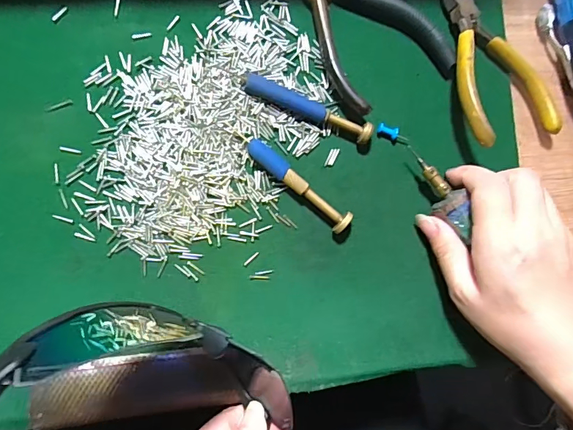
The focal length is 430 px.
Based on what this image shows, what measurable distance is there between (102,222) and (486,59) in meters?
0.282

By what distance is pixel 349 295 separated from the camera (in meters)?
0.275

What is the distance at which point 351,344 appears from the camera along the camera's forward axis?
27.2 cm

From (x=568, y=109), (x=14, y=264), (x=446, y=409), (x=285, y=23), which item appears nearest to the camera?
(x=14, y=264)

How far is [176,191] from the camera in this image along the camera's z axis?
0.861 ft

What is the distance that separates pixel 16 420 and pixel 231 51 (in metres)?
0.248

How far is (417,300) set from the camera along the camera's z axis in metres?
0.281

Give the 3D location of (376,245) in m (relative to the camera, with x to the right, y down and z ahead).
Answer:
(0.059, 0.020, 0.281)

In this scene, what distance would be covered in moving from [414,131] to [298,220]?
102 mm

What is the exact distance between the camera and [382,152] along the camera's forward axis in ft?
0.946

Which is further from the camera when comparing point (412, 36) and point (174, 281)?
point (412, 36)

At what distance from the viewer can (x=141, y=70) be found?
26.8 centimetres

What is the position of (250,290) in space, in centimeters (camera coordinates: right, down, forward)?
(-2.3, 4.7, 26.8)

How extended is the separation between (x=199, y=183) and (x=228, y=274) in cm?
5.9

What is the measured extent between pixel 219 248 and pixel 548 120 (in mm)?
240

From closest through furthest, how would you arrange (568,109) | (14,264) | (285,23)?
(14,264), (285,23), (568,109)

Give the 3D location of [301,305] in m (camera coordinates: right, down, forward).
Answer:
(0.009, 0.057, 0.271)

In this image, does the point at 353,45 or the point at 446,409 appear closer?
the point at 353,45

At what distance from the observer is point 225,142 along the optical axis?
10.63 inches

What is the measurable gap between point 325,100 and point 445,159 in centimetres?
9.3

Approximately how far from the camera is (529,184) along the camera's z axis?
0.253 m

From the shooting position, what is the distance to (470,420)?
111.2 centimetres
